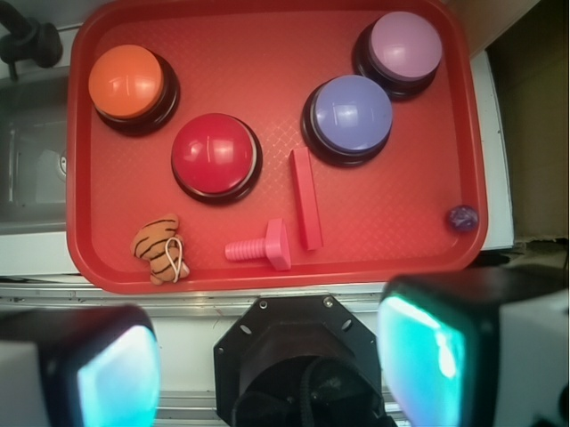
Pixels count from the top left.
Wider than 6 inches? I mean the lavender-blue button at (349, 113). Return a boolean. false
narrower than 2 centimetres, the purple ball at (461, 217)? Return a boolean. false
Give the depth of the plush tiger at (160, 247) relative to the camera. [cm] around 25.7 centimetres
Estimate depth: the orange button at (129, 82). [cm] around 26.2 centimetres
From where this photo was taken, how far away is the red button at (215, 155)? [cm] around 25.7 centimetres
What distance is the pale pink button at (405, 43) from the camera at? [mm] around 266 millimetres
